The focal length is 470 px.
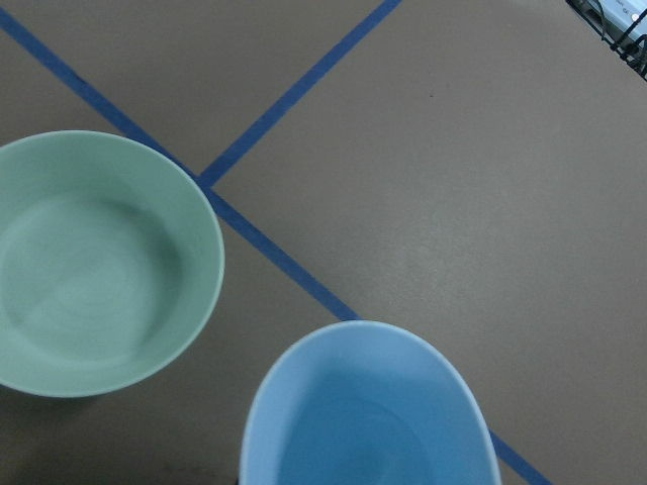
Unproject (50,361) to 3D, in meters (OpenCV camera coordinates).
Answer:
(-0.127, 0.056, 0.216)

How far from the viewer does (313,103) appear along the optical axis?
1.052ft

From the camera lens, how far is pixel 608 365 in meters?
0.34

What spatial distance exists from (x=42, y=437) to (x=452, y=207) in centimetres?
27.6

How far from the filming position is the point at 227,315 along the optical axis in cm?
25.8

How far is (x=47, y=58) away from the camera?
268 mm

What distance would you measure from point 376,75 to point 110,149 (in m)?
0.20

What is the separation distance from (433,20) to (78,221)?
1.025ft

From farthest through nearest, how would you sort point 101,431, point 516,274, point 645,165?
point 645,165, point 516,274, point 101,431

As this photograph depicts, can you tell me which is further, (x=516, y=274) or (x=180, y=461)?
(x=516, y=274)

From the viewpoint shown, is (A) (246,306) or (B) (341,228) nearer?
(A) (246,306)

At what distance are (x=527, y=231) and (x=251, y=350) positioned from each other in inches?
8.84

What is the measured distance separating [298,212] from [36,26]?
0.616ft

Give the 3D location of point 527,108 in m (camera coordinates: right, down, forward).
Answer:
(0.171, -0.111, 0.391)

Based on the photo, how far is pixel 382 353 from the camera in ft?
0.50

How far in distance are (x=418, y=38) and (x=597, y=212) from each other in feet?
0.67

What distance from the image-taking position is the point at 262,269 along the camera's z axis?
273 mm

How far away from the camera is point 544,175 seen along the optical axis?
0.37m

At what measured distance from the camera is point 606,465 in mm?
312

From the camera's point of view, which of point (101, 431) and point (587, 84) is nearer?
point (101, 431)

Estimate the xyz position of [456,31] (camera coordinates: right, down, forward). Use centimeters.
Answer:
(11.1, -17.5, 39.0)

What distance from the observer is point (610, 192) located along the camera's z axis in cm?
39.4

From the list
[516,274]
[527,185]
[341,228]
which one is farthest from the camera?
[527,185]
